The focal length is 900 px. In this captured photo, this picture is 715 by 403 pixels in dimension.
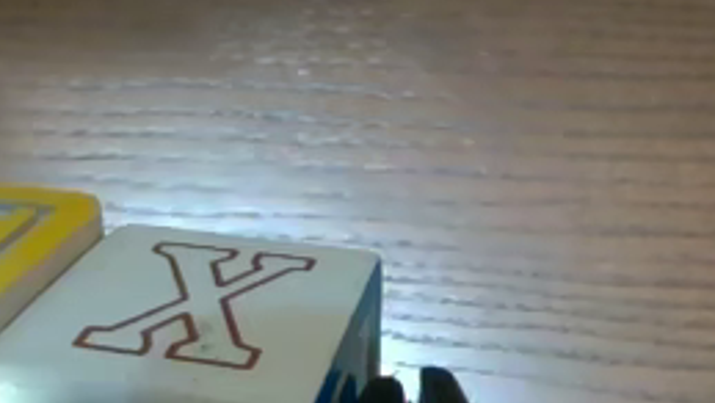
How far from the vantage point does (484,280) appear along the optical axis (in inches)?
7.56

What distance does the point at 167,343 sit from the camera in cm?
8.8

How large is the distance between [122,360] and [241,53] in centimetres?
10.9

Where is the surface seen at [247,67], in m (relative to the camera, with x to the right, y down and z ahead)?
(-0.023, -0.028, 0.185)

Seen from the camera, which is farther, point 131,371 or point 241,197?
point 241,197

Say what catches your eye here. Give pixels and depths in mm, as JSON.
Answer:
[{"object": "X-and-umbrella end block", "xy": [200, 376], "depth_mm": 83}]

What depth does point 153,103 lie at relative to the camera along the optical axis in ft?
0.619

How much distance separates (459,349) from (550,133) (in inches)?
2.00

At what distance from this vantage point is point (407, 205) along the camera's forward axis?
190mm

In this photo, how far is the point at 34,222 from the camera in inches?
4.07

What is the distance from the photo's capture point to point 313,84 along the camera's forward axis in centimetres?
18.5

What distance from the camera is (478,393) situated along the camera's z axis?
19.9 cm

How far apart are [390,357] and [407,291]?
0.61 inches

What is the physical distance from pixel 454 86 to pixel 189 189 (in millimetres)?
60

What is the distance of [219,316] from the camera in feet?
0.301

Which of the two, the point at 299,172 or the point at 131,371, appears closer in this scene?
the point at 131,371

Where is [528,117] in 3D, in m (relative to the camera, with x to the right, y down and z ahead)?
(0.035, -0.017, 0.183)
